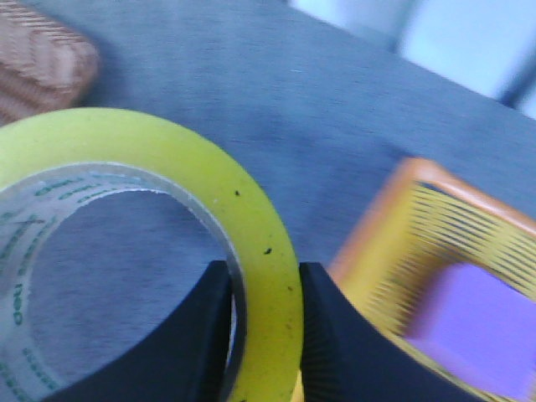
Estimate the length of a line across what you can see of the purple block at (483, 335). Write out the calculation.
True span ≈ 7.1 cm
Endpoints: (457, 376), (513, 289)
Span in pixels = sqrt((513 - 457)^2 + (376 - 289)^2) = 103 px
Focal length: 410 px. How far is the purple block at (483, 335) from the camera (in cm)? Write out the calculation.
Depth = focal length * true span / span in pixels = 410 * 7.1 / 103 = 28.3 cm
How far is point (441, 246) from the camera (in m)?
0.332
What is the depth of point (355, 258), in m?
0.292
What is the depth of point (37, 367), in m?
0.128
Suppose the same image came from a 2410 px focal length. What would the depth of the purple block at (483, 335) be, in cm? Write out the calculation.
Depth = focal length * true span / span in pixels = 2410 * 7.1 / 103 = 166.1 cm
